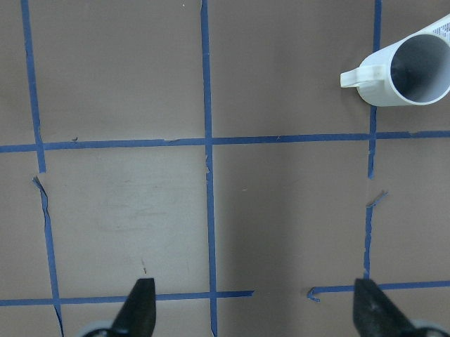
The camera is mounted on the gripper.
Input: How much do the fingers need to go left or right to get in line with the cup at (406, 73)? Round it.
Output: Maybe 9 inches right.
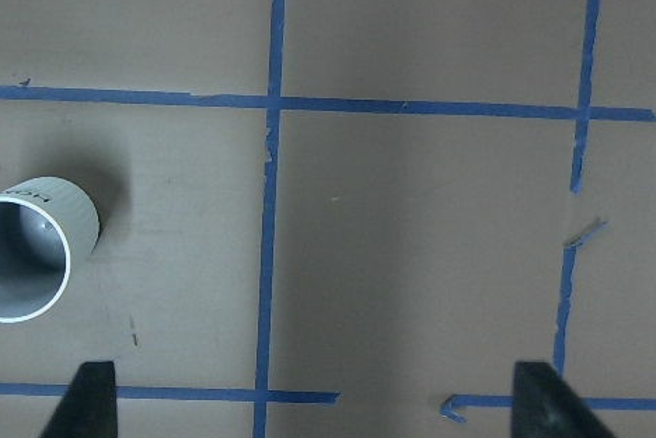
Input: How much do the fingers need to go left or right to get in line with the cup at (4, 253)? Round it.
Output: Maybe 8 inches left.
